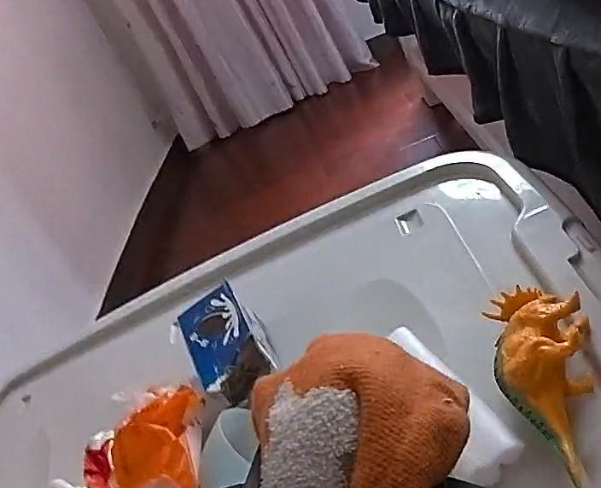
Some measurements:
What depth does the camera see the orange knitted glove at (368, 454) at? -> 8.6 centimetres
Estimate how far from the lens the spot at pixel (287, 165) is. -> 171.9 centimetres
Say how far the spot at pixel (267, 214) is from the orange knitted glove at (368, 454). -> 144.1 centimetres
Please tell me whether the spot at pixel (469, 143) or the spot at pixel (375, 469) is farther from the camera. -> the spot at pixel (469, 143)
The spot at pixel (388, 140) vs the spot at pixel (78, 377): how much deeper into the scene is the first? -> 101.7 centimetres
